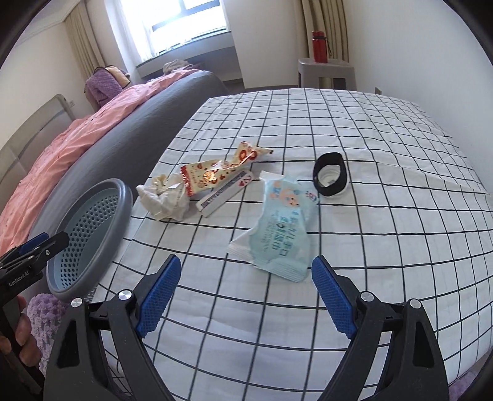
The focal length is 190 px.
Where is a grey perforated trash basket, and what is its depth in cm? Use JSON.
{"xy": [95, 224], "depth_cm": 36.4}
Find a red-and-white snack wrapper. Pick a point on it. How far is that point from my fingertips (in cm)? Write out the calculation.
Where the fingertips would meet: at (248, 258), depth ≈ 12.9 cm
Red-and-white snack wrapper: at (201, 176), depth ≈ 23.7 cm
Ahead = object depth - fingertip depth = 23.7 - 12.9 = 10.8 cm
Right of the fingertips ≈ -6.0 cm
Down from the fingertips ≈ -7.6 cm
Distance = √(ahead² + right² + down²) = √(10.8² + (-6.0)² + (-7.6)²) = 14.5 cm
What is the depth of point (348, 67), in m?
0.634
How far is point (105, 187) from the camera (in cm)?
32.6
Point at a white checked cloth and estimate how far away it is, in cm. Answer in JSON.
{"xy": [238, 332], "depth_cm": 14.0}
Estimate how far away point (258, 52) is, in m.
1.395
